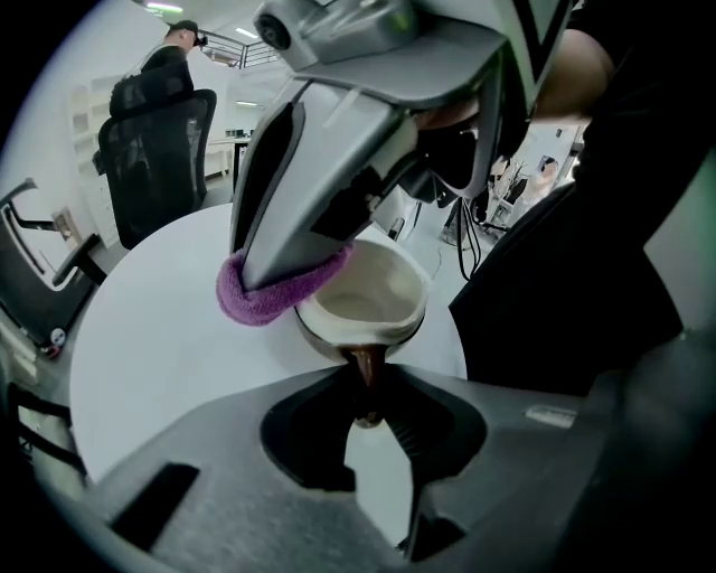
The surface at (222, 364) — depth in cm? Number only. 11.4
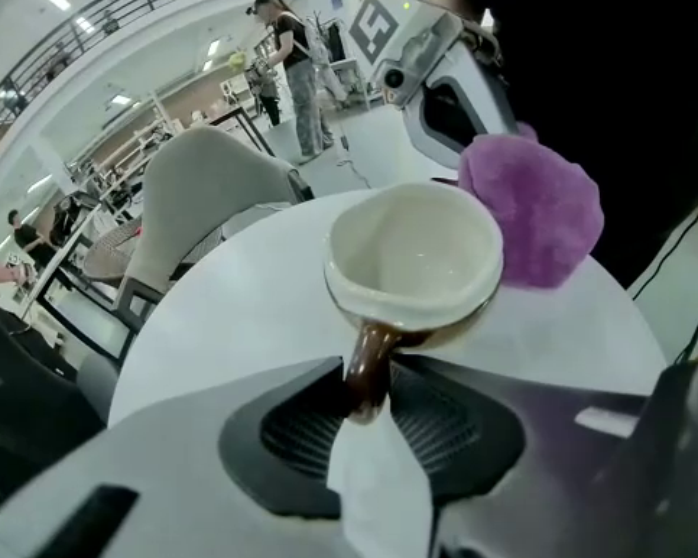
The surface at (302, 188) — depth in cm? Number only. 40.9
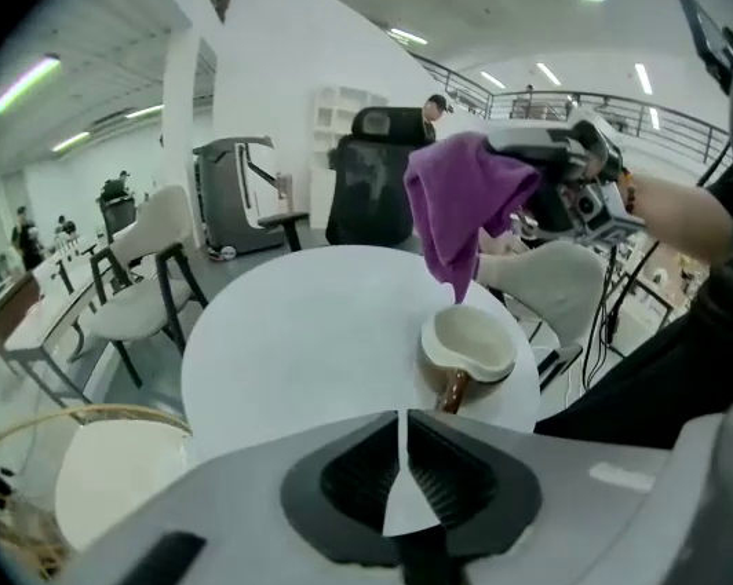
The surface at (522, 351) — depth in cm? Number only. 25.8
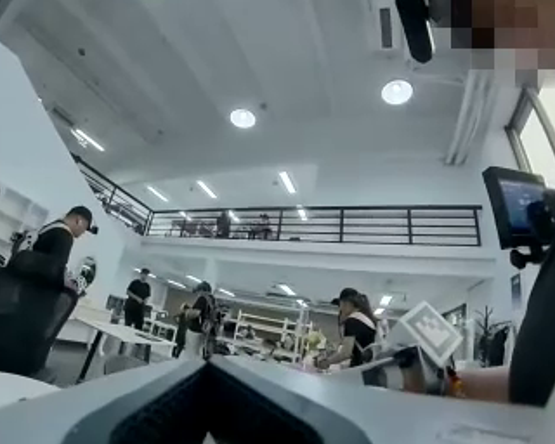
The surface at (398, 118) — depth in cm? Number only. 567.9
